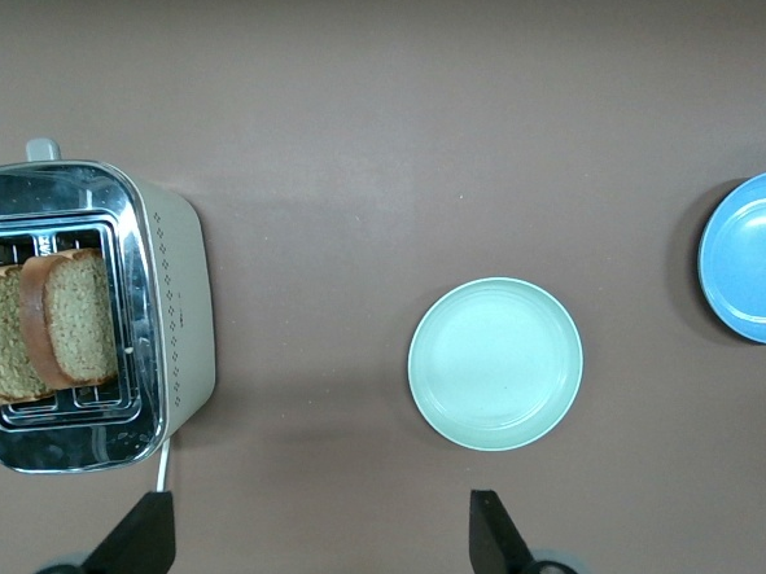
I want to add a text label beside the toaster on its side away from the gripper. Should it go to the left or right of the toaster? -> left
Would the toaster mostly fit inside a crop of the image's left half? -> yes
